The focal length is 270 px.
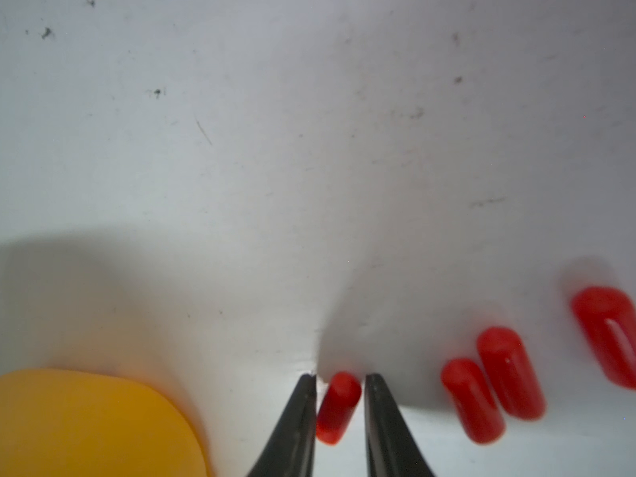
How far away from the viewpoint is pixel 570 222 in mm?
67

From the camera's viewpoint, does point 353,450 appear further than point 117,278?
No

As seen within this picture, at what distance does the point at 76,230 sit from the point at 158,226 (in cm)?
4.6

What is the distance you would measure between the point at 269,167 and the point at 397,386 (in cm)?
8.3

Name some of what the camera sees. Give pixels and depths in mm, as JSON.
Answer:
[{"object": "white table", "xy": [324, 165], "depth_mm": 85}, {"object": "shallow yellow-orange plastic tray", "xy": [75, 422], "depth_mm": 96}]

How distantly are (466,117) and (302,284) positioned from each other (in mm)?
69

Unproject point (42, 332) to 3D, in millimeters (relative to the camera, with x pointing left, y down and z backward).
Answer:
(144, 46, -150)

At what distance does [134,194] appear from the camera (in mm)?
111

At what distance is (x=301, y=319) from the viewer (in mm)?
99

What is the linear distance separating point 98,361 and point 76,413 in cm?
4.9

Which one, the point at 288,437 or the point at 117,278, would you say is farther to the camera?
the point at 117,278

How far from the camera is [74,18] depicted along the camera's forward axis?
10.4cm

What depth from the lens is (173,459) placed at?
11.0cm

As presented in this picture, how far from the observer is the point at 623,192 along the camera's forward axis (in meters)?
0.06

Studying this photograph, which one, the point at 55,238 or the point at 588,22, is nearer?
the point at 588,22

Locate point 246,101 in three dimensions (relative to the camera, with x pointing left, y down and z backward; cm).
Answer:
(2.3, -4.2, -8.9)

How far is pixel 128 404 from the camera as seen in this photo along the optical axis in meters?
0.11

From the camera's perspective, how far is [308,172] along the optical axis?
0.09 m
